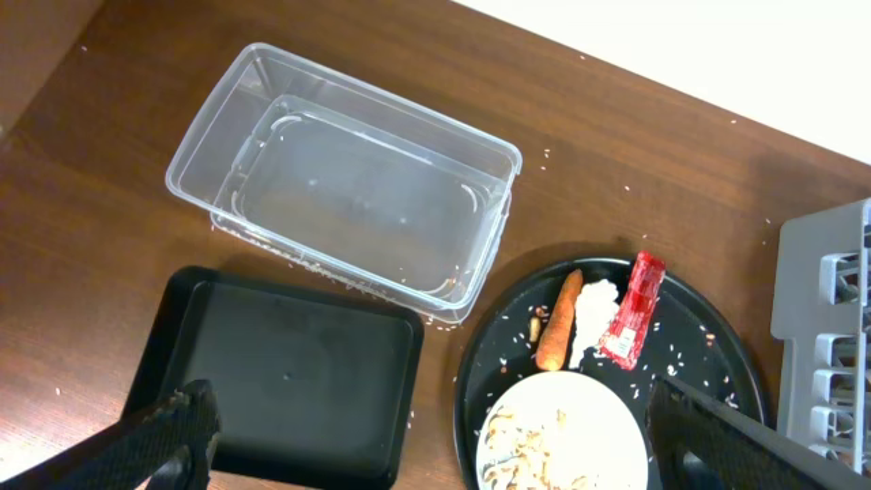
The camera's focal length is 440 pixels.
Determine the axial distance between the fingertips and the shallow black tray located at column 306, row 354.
12.1 inches
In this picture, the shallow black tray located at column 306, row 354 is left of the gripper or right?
left
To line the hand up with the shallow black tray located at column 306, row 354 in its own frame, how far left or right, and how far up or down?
left: 5.6 inches; down: 9.6 inches
